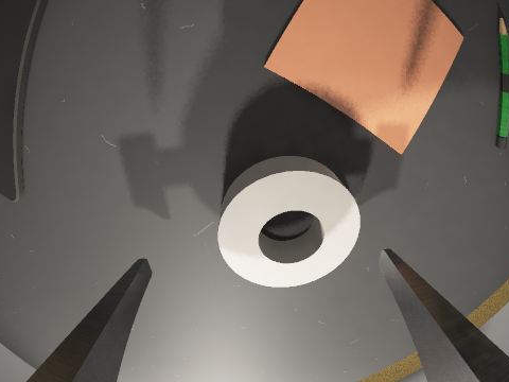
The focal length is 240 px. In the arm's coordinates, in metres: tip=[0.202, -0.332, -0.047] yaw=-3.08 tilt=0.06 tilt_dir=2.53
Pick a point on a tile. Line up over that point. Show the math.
Tile: pixel (370, 59)
Where the gripper would land: (259, 217)
Gap right in the picture ~ 0.053 m
Gap up in the picture ~ 0.081 m
Picture right, in the arm's axes = (cos(yaw), sin(yaw)) = (cos(-3.08), sin(-3.08)) = (-0.998, -0.062)
Picture up, in the arm's axes = (-sin(yaw), cos(yaw)) = (0.062, -0.998)
Move = gap right * picture right + gap up * picture up = 0.053 * (-0.998, -0.062) + 0.081 * (0.062, -0.998) = (-0.048, -0.084) m
Goal = tip + move = (0.202, -0.332) + (-0.048, -0.084) = (0.154, -0.416) m
Length of the move = sqrt((-0.048)**2 + (-0.084)**2) = 0.097 m
Lined up to begin with (within 0.02 m)? 0.097 >= 0.02, so no
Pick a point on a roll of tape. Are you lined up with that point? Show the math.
Roll of tape: pixel (275, 196)
Where the gripper would land: (259, 217)
Gap right in the picture ~ 0.006 m
Gap up in the picture ~ 0.022 m
Picture right, in the arm's axes = (cos(yaw), sin(yaw)) = (cos(-3.08), sin(-3.08)) = (-0.998, -0.062)
Picture up, in the arm's axes = (-sin(yaw), cos(yaw)) = (0.062, -0.998)
Move = gap right * picture right + gap up * picture up = 0.006 * (-0.998, -0.062) + 0.022 * (0.062, -0.998) = (-0.005, -0.022) m
Goal = tip + move = (0.202, -0.332) + (-0.005, -0.022) = (0.197, -0.354) m
Length of the move = sqrt((-0.005)**2 + (-0.022)**2) = 0.023 m
Lined up (within 0.02 m)? 0.023 >= 0.02, so no
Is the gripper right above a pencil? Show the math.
Pencil: pixel (504, 85)
Where the gripper would land: (259, 217)
Gap right in the picture ~ 0.165 m
Gap up in the picture ~ 0.086 m
Picture right, in the arm's axes = (cos(yaw), sin(yaw)) = (cos(-3.08), sin(-3.08)) = (-0.998, -0.062)
Picture up, in the arm's axes = (-sin(yaw), cos(yaw)) = (0.062, -0.998)
Move = gap right * picture right + gap up * picture up = 0.165 * (-0.998, -0.062) + 0.086 * (0.062, -0.998) = (-0.159, -0.096) m
Goal = tip + move = (0.202, -0.332) + (-0.159, -0.096) = (0.043, -0.428) m
Length of the move = sqrt((-0.159)**2 + (-0.096)**2) = 0.186 m
Lined up (within 0.02 m)? 0.186 >= 0.02, so no
